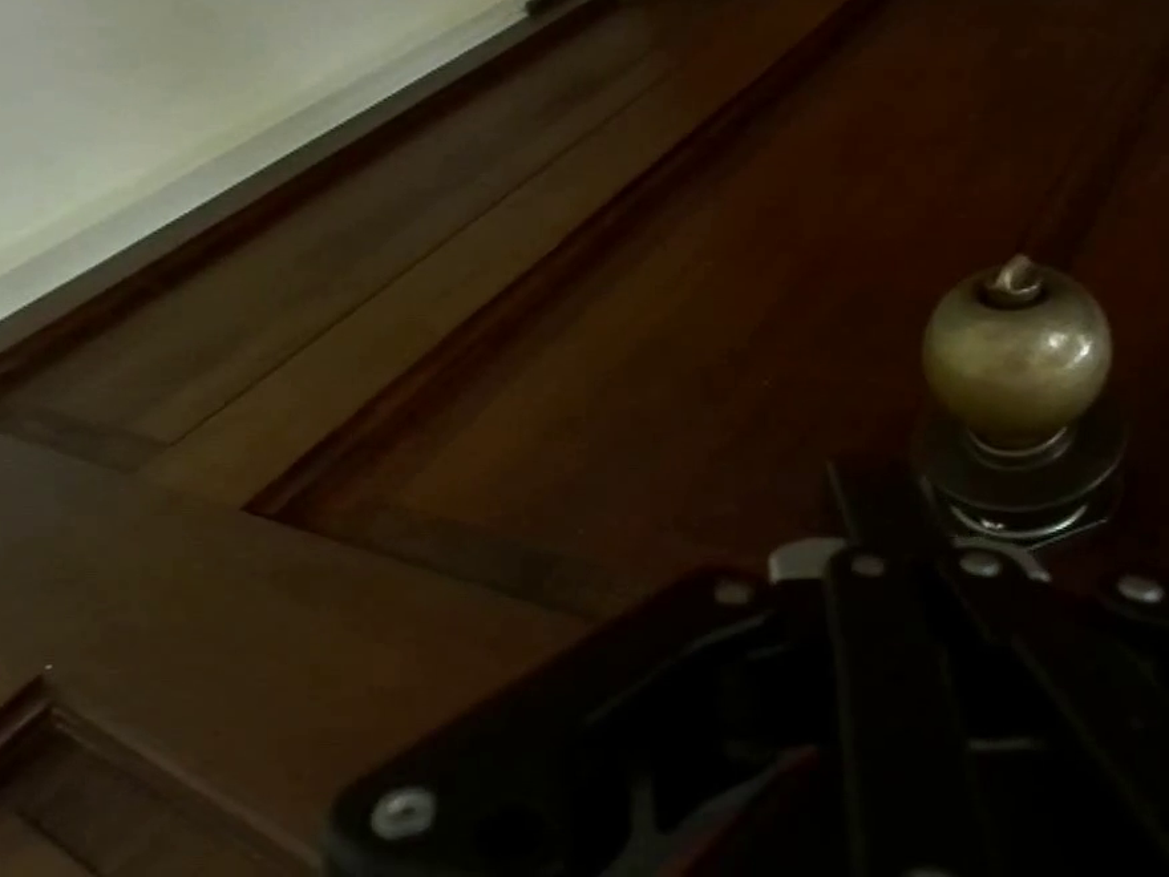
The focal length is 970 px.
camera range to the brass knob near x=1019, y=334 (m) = 0.267
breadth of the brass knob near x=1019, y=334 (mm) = 50
